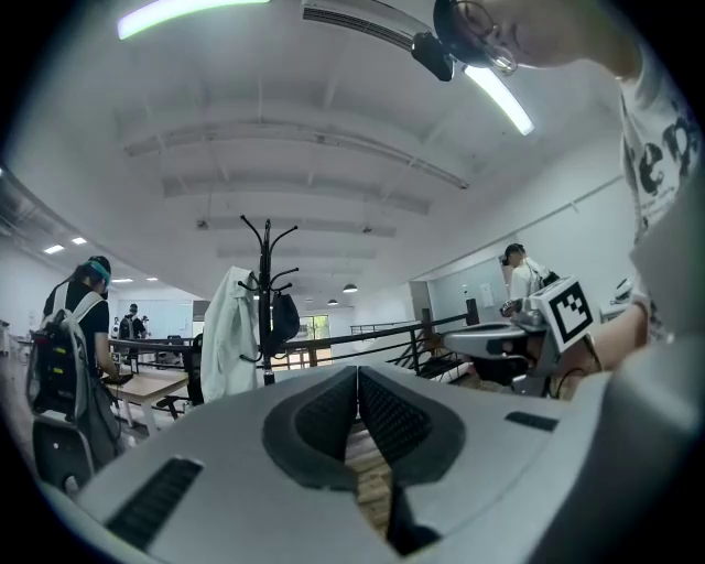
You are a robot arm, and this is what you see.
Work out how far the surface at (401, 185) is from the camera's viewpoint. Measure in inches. Approximately 117.1 inches.
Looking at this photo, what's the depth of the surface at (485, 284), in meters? Approximately 4.128 meters.
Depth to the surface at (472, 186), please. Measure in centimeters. Roughly 266.2 centimeters.
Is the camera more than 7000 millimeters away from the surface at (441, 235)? No.
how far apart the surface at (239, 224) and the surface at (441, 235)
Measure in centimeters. Looks like 470.8 centimeters.
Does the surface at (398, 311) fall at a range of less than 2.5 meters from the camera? No.
